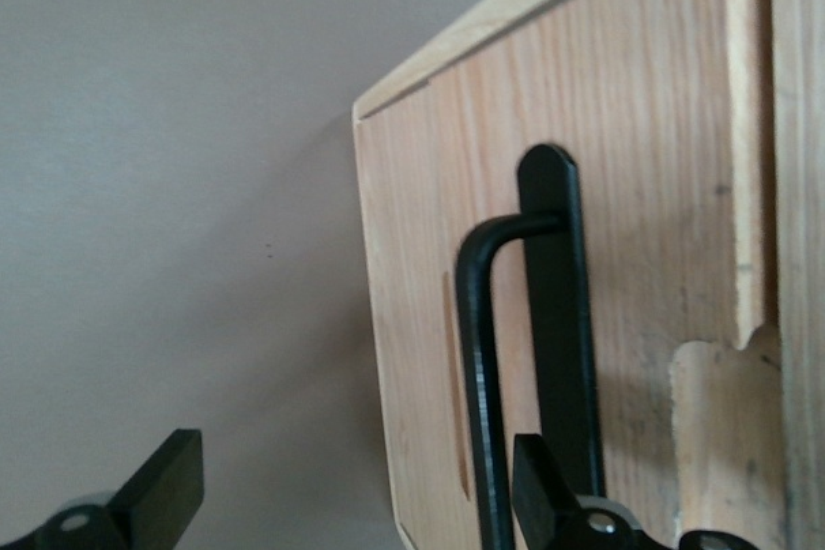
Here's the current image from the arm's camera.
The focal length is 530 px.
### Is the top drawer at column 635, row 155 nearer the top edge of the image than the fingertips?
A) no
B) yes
B

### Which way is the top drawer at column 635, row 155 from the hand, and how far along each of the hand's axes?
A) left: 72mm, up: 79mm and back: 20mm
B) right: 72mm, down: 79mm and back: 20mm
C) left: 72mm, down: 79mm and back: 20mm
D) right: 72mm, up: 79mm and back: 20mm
D

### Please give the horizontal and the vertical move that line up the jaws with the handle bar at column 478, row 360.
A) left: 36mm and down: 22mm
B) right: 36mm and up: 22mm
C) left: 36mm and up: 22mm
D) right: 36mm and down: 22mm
B

